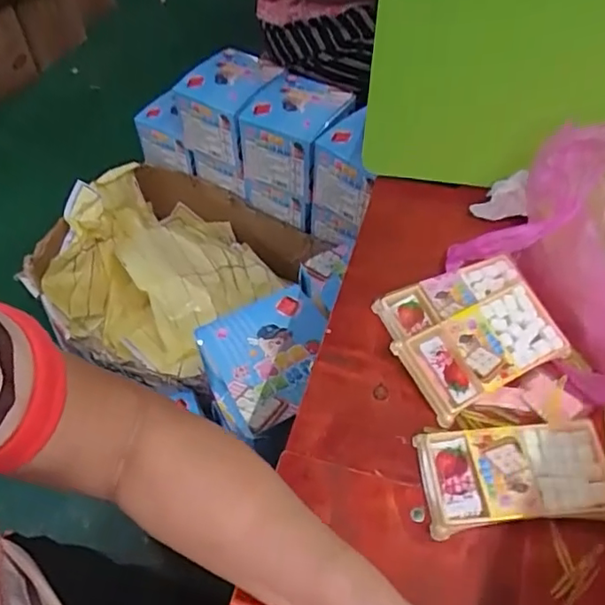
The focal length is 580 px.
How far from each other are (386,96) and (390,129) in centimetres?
6.6

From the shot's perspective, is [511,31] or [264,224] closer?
[511,31]

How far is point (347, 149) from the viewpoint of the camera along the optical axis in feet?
3.19

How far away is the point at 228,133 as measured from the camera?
3.540ft

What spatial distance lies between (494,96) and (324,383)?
262 mm

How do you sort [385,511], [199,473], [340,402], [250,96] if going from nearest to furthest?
[199,473]
[385,511]
[340,402]
[250,96]

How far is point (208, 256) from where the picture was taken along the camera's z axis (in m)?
1.22

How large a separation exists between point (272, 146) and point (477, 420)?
2.371 ft

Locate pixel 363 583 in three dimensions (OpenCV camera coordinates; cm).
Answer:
(3.1, 14.1, 28.4)

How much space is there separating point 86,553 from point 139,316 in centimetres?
77.8

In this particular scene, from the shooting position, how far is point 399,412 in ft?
1.51

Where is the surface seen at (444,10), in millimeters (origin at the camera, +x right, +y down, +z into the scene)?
(73, -149, 302)

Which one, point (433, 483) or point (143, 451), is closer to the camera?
point (143, 451)

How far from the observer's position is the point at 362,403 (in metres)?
0.47

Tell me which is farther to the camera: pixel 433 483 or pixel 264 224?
pixel 264 224

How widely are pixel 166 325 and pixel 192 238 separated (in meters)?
0.22

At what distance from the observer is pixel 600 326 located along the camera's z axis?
1.572 ft

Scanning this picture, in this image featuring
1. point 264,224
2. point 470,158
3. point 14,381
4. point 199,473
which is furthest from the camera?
point 264,224

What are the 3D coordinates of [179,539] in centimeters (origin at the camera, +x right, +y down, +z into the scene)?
(-7.1, 13.7, 32.9)

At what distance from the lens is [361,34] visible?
1.23m

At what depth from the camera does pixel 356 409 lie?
461mm

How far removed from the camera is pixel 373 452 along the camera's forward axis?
437mm

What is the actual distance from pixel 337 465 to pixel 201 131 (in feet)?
2.81
